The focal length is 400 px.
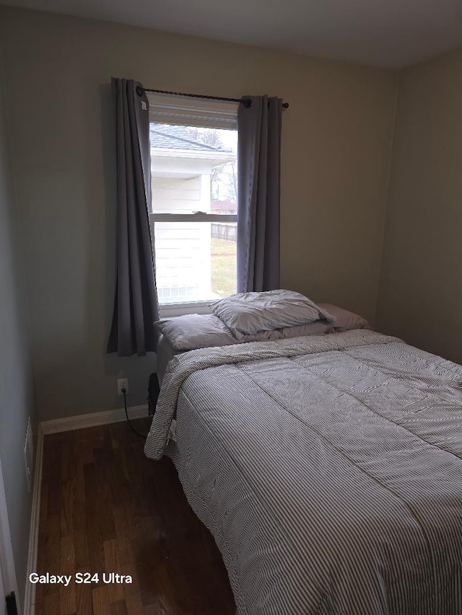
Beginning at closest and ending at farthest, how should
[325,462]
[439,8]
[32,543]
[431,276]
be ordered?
[325,462]
[32,543]
[439,8]
[431,276]

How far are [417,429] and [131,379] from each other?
6.22ft

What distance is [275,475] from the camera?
1.16 m

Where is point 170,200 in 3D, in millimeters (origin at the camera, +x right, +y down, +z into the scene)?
(-402, -716, 2668)

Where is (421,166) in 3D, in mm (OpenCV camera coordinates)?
(1361, -1004, 2855)

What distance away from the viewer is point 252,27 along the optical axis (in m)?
2.31

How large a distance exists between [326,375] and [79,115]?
1.99m

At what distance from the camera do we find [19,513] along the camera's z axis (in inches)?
58.0

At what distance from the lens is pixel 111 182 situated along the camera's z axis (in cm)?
244

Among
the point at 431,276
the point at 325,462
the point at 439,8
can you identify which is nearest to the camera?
the point at 325,462

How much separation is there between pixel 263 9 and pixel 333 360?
1869 millimetres

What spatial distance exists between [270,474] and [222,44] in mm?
2532

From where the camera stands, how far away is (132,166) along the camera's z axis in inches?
92.5

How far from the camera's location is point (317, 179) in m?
2.95

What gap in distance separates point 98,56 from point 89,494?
2390 mm

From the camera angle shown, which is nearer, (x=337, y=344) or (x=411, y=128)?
(x=337, y=344)

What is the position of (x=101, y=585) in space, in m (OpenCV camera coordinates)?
(-0.50, 1.07, 1.54)

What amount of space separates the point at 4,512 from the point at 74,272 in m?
1.55

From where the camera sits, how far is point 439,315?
2811 millimetres

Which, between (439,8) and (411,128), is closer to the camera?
(439,8)

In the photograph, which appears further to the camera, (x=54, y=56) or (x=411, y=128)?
(x=411, y=128)

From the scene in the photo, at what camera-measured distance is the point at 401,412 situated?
1510 millimetres

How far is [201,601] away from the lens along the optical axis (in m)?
1.49
